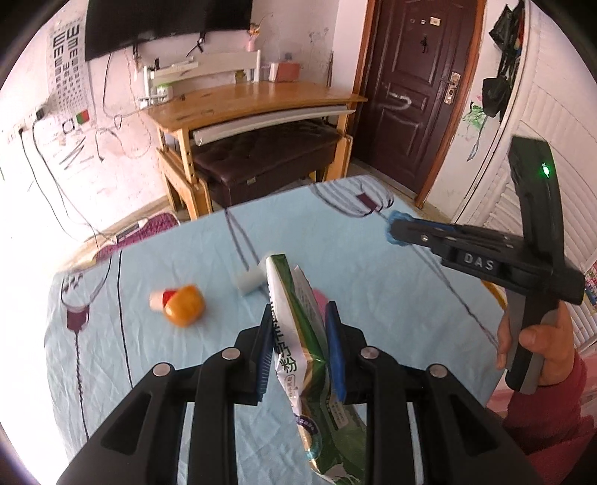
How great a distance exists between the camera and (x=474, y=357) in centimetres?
18.5

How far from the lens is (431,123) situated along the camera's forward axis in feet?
4.146

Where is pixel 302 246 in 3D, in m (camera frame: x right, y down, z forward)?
(0.003, -0.008, 0.267)

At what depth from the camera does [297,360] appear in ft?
0.307

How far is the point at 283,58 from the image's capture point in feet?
3.839

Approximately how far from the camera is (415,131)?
1395mm

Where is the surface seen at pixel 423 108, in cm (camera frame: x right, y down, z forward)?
(89.9, -105.9, 124.4)

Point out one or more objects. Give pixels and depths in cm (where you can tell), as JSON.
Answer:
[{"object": "light blue tablecloth", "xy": [373, 283], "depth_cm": 24.3}, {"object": "wooden desk", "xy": [254, 100], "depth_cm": 80.1}, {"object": "blue ball", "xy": [397, 216]}, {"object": "orange bottle", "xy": [183, 304], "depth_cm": 17.0}]

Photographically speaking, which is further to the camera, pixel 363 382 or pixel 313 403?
pixel 313 403

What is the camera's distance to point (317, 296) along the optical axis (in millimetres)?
218

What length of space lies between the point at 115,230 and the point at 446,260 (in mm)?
1620

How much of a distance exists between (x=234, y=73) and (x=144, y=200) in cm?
100.7

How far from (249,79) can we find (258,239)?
1491mm

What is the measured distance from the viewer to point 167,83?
815 mm

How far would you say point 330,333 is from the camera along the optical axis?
96mm

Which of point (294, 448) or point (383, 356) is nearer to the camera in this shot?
point (383, 356)

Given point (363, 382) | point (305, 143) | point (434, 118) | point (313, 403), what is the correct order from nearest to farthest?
point (363, 382) < point (313, 403) < point (305, 143) < point (434, 118)

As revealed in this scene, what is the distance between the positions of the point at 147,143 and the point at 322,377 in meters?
1.435
